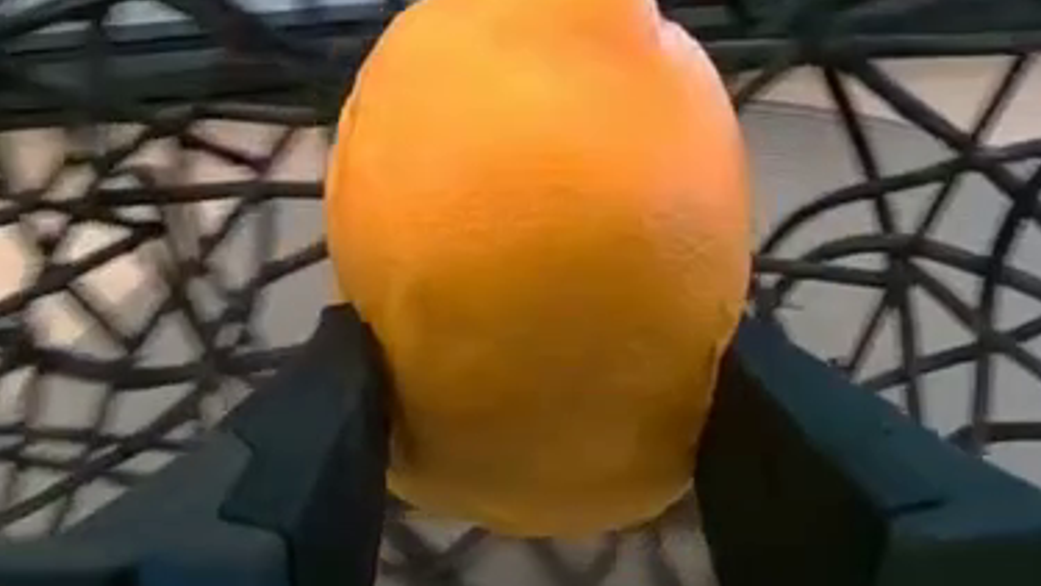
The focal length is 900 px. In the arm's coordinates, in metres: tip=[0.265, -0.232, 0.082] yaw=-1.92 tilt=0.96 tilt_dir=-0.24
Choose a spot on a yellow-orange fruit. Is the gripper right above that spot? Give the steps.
Yellow-orange fruit: pixel (537, 229)
Where the gripper would land: (533, 353)
Error right in the picture ≈ 0.003 m
Error up in the picture ≈ -0.001 m
Picture right, in the arm's axes = (cos(yaw), sin(yaw)) = (cos(-1.92), sin(-1.92)) = (-0.342, -0.940)
Picture up, in the arm's axes = (-sin(yaw), cos(yaw)) = (0.940, -0.342)
Move = error right × picture right + error up × picture up = 0.003 × (-0.342, -0.940) + (-0.001) × (0.940, -0.342) = (-0.002, -0.002) m
Goal = tip + move = (0.265, -0.232) + (-0.002, -0.002) = (0.263, -0.234) m
Distance to move = √((-0.002)² + (-0.002)²) = 0.003 m
Lined up (within 0.02 m)? 0.003 < 0.02, so yes
